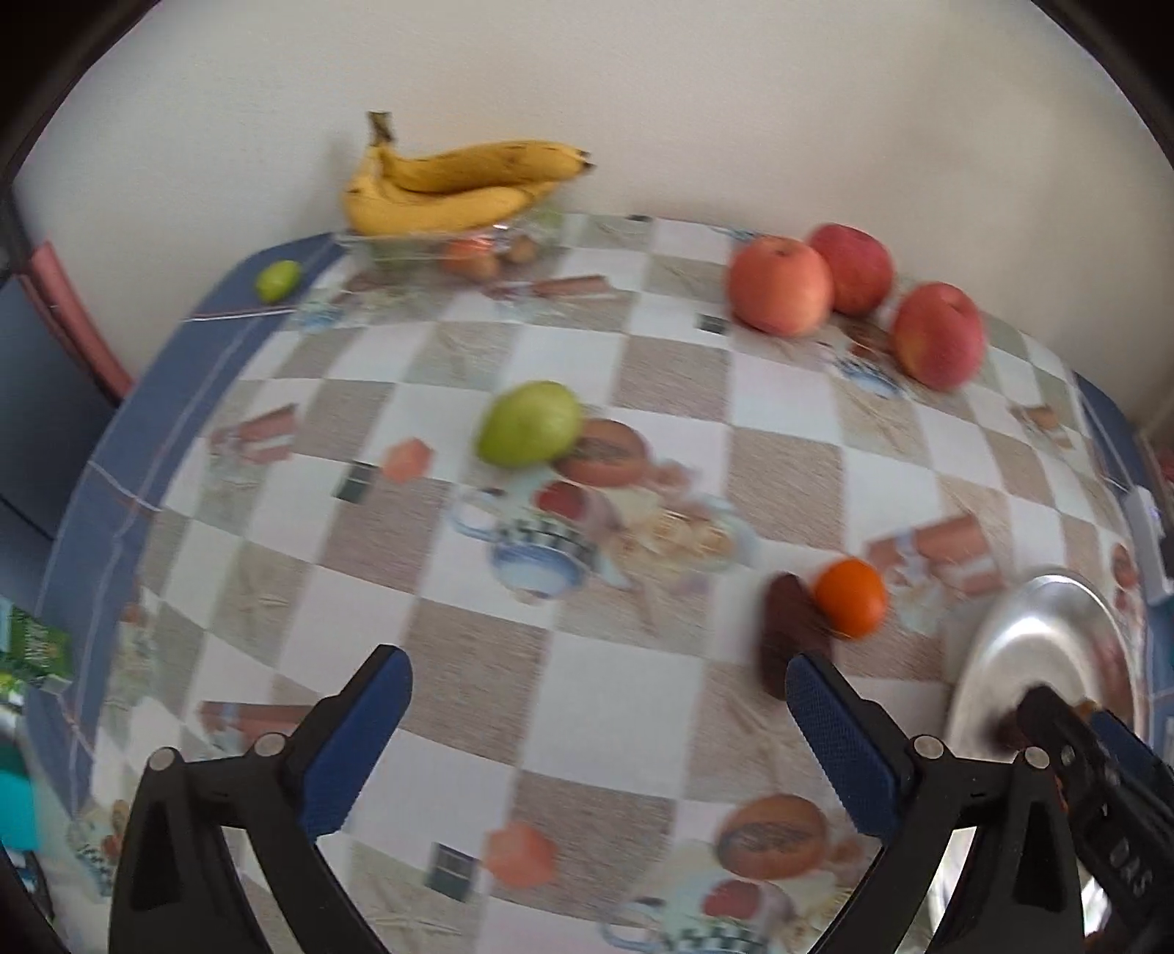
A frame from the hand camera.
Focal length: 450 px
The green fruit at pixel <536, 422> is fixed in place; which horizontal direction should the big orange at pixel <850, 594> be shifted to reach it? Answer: Left
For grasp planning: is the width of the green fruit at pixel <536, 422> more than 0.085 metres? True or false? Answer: False
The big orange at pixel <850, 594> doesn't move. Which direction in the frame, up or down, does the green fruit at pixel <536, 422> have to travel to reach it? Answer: Down
